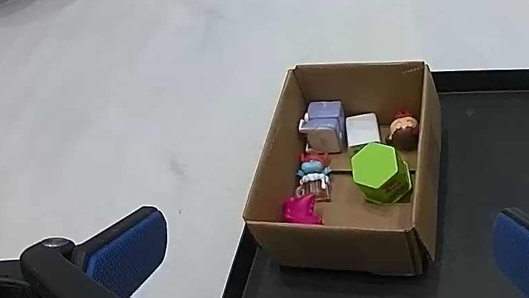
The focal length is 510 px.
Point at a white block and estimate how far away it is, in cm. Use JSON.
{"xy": [363, 128], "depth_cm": 52.2}
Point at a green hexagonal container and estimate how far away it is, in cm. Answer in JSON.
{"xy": [380, 173], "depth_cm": 45.0}
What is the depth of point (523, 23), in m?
0.627
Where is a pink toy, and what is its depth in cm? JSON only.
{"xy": [302, 209], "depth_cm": 46.1}
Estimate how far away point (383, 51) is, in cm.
65.1
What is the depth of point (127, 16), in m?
0.877
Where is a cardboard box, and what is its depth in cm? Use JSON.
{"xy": [348, 243], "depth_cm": 38.7}
